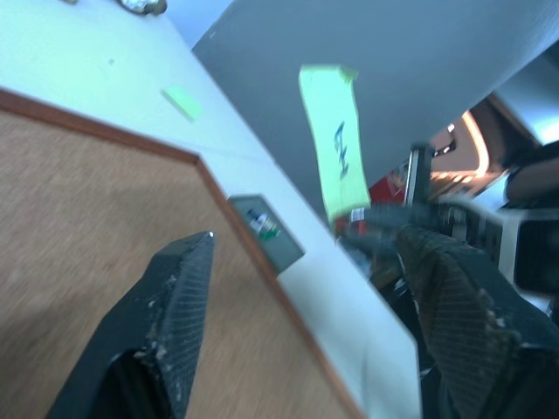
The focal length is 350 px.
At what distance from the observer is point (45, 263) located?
14.5 centimetres

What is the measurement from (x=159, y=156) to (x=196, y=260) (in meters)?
0.226

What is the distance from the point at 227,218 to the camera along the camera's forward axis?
0.309 meters

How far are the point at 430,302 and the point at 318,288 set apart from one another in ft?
1.075

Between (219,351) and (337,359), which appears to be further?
(337,359)

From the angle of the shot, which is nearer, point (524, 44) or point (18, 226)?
point (18, 226)

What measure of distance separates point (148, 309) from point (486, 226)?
0.623 feet

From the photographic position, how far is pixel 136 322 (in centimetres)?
6.1

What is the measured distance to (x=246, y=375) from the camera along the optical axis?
19.6 centimetres

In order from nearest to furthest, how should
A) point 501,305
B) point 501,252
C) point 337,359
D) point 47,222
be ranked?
1. point 501,305
2. point 47,222
3. point 501,252
4. point 337,359

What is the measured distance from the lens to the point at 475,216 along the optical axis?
0.646 feet

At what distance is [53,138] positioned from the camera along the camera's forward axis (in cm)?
20.0

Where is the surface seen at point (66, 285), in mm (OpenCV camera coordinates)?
(-91, 32, 146)

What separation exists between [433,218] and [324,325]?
0.628 ft

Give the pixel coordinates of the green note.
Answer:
(336, 152)

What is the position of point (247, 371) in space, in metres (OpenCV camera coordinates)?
(-0.018, 0.094, 0.199)

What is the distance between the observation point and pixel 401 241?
10.5 cm

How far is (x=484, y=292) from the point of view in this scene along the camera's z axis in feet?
0.215
